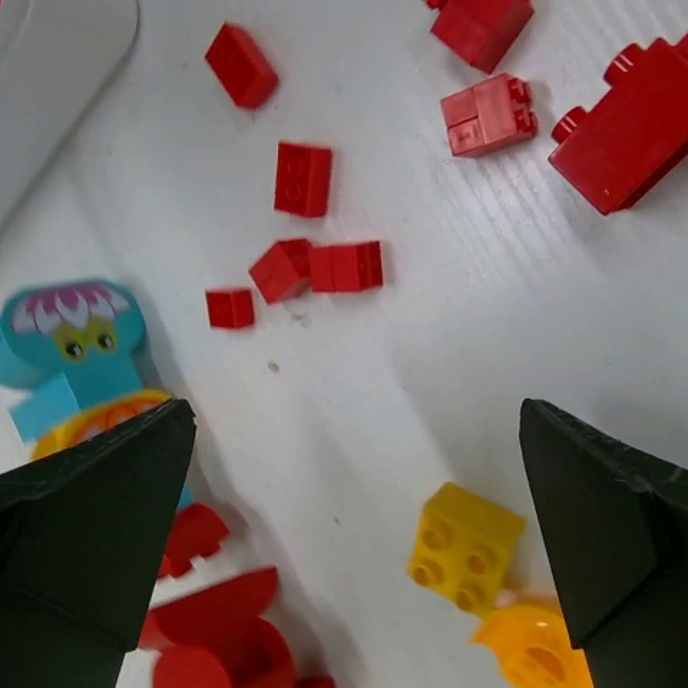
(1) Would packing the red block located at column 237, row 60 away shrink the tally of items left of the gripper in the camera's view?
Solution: yes
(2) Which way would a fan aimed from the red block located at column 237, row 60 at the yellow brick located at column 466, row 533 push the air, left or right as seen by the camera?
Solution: right
